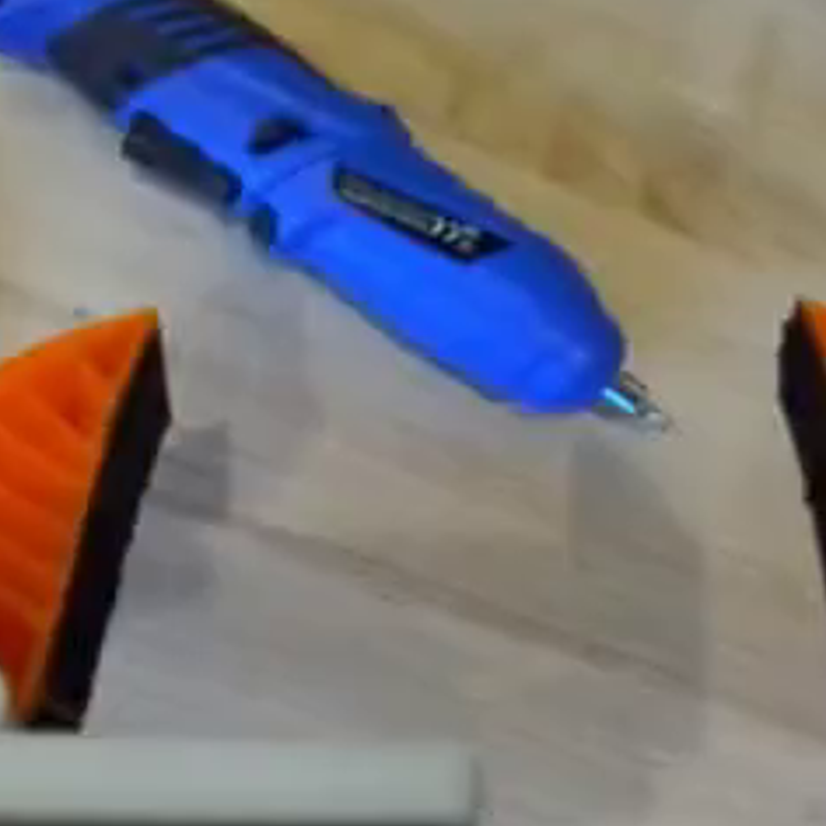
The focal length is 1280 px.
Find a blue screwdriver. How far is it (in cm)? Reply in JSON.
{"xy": [306, 173], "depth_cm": 34.7}
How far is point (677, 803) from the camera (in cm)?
37.3
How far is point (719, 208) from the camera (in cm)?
42.2
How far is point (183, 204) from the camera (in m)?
0.38
